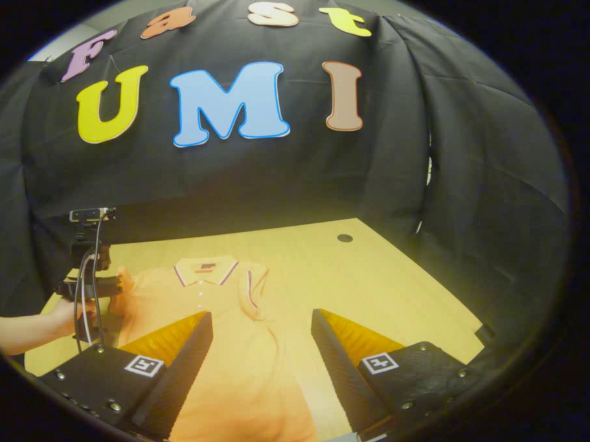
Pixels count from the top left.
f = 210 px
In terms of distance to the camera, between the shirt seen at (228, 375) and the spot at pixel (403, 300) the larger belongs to the spot at pixel (403, 300).
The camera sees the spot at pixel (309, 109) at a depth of 55.7 centimeters.
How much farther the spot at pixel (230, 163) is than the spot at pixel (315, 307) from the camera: 17.4 centimeters.
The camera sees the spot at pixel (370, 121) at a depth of 62.8 centimeters.
